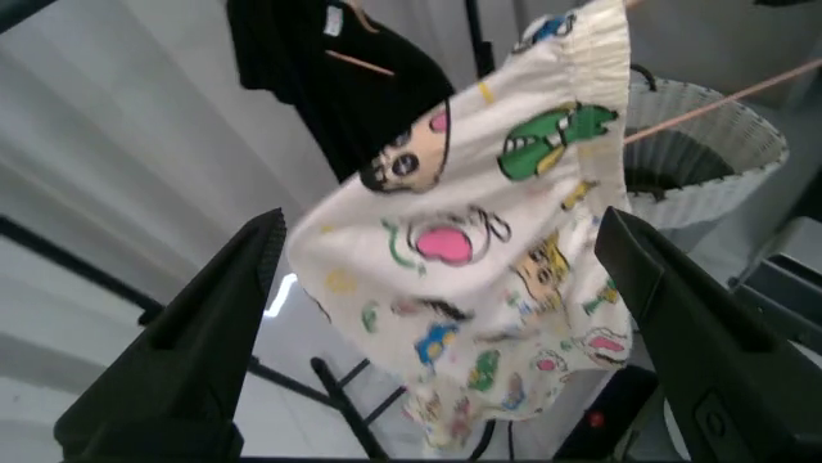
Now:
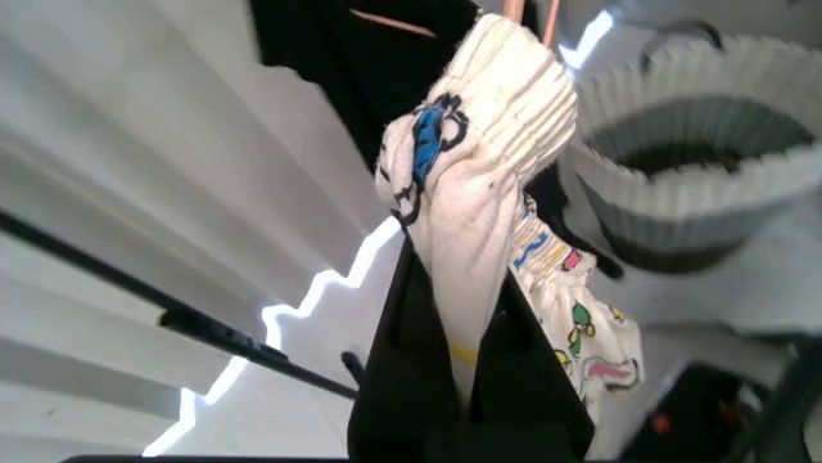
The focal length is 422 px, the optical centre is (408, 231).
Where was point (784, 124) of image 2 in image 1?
[711, 158]
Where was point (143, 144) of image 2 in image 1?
[127, 155]
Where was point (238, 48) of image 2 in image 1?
[222, 69]
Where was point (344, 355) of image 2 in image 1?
[314, 360]
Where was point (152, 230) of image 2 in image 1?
[131, 236]
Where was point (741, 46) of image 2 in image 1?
[672, 89]
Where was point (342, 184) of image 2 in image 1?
[317, 197]
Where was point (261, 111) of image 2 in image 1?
[241, 127]
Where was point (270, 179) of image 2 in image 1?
[248, 190]
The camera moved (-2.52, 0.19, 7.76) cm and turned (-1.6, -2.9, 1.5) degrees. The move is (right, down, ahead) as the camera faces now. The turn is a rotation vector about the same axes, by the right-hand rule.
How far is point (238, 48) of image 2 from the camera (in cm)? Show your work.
Same point in image 1: (222, 69)
Lens distortion: small
Corrected for the turn = (222, 69) rotated by (1.6, 2.9, -1.5) degrees = (241, 64)
Disparity in y = 64 - 48 = 16 px
Pixels from centre = 64 - 231 = -167 px
Depth = (focal length * move down - pixels from centre * move ahead) / disparity = (422 * 0.19 - (-167) * 7.76) / 16 = (80.18 - (-1295.92)) / 16 = 1376.1 / 16 = 86.0 cm
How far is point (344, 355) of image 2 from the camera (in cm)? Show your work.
Same point in image 1: (314, 360)
Lens distortion: small
Corrected for the turn = (314, 360) rotated by (1.6, 2.9, -1.5) degrees = (340, 348)
Disparity in y = 348 - 355 = -7 px, too small to triangulate
Depth ~ 127.0 cm
